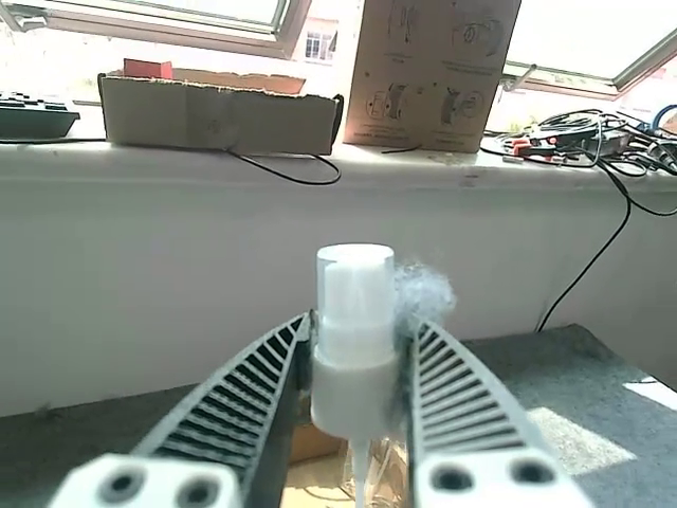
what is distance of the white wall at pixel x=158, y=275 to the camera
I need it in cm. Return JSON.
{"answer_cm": 45.9}

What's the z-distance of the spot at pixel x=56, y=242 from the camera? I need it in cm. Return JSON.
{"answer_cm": 40.9}

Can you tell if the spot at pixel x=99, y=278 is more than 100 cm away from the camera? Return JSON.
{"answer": false}

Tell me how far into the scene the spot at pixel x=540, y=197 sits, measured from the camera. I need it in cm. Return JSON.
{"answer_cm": 61.7}

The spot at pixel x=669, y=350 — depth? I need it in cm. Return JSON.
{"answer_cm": 95.9}

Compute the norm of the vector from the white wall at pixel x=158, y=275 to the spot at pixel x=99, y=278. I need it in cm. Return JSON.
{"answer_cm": 5.0}

